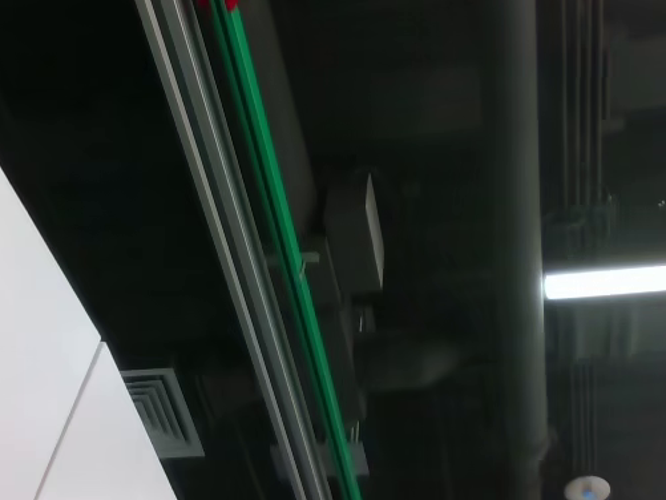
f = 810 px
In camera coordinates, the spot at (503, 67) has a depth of 218.7 cm.
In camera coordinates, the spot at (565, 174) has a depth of 261.2 cm.
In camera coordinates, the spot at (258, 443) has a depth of 340.1 cm.
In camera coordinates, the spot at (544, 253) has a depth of 273.4 cm.
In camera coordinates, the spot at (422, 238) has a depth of 292.6 cm.
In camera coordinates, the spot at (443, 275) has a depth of 302.1 cm.
